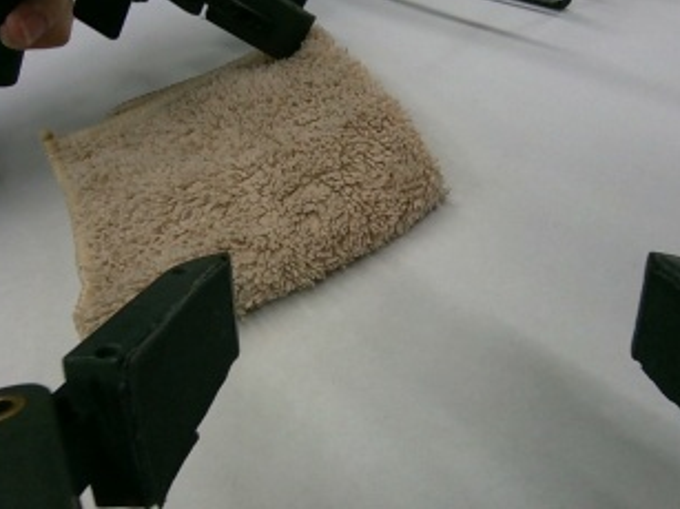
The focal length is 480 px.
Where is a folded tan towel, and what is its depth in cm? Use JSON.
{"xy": [242, 182], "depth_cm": 17.4}
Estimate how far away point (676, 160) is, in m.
0.163
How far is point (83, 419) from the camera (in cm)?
6.3
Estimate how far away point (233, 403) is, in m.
0.145
